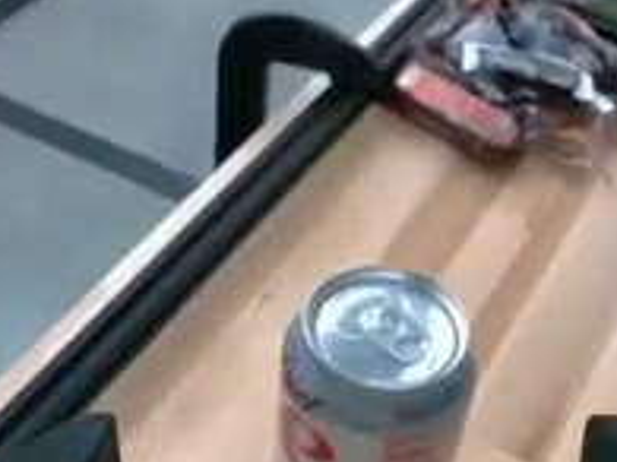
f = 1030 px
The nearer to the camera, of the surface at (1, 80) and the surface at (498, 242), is the surface at (498, 242).
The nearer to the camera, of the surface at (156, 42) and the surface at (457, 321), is the surface at (457, 321).
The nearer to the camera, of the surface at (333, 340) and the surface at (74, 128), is the surface at (333, 340).
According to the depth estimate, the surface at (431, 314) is 0.340 meters from the camera.
